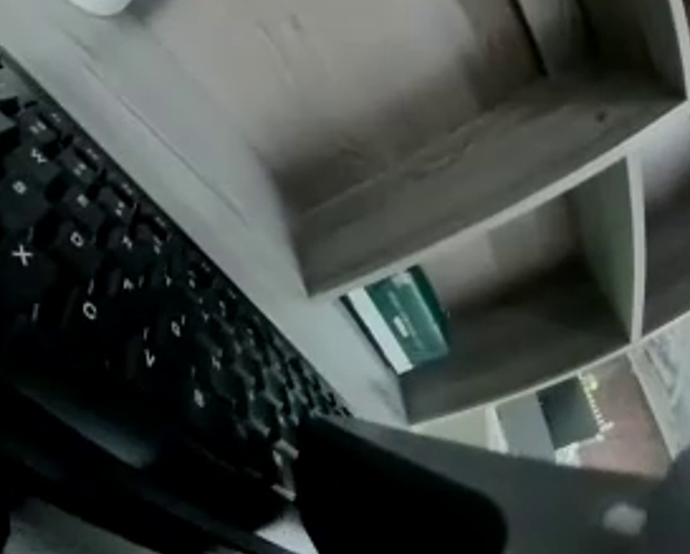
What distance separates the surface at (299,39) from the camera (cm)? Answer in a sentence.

Seen from the camera, the surface at (299,39) lies at a depth of 30.6 cm.

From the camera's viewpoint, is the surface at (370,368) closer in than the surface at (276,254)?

No.

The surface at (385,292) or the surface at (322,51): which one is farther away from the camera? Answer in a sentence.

Comparing the surface at (322,51) and the surface at (385,292), the more distant object is the surface at (385,292).

